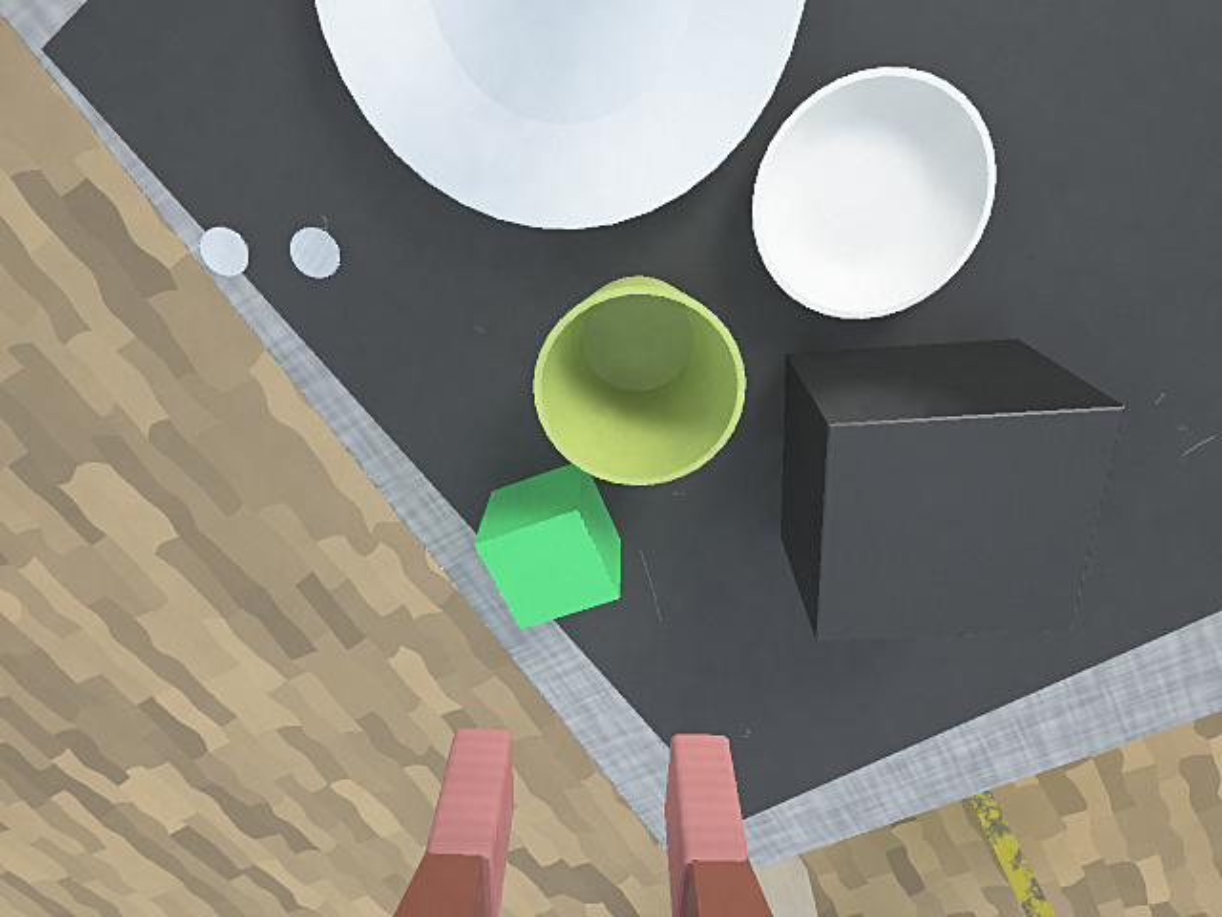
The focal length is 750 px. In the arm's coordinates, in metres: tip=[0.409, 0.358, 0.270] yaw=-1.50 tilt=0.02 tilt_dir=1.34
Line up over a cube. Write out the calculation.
Cube: pixel (550, 545)
Where the gripper would land: (615, 334)
Gap right in the picture ~ -0.026 m
Gap up in the picture ~ -0.090 m
Picture right, in the arm's axes = (cos(yaw), sin(yaw)) = (cos(-1.50), sin(-1.50)) = (0.071, -0.997)
Picture up, in the arm's axes = (-sin(yaw), cos(yaw)) = (0.997, 0.071)
Move = gap right * picture right + gap up * picture up = -0.026 * (0.071, -0.997) + (-0.090) * (0.997, 0.071) = (-0.092, 0.020) m
Target = tip + move = (0.409, 0.358) + (-0.092, 0.020) = (0.317, 0.378) m
Length of the move = sqrt((-0.092)**2 + 0.020**2) = 0.094 m
Lined up already (within 0.02 m)? 0.094 >= 0.02, so no
